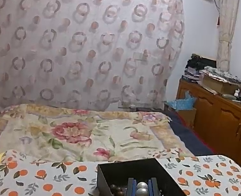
What's the depth of the surface at (19, 131) in this frame?
Answer: 1.04 m
The surface at (105, 48) or the surface at (191, 166): which one is nearer the camera?
Answer: The surface at (191, 166)
Where along the depth axis is the surface at (73, 167), counting from the camera?
Answer: 0.42 m
Tell me the distance from the viewpoint to the surface at (184, 28).
Answer: 2.26 m
Is the camera closer to the surface at (170, 23) than to the surface at (27, 24)? (Y/N)
Answer: N
Could you tell me how far apart the surface at (27, 24) and the surface at (184, 28) really are?
Answer: 1.81 m
What is the true 3D distance from the surface at (105, 48) to the surface at (170, 23)?
Answer: 0.82 m
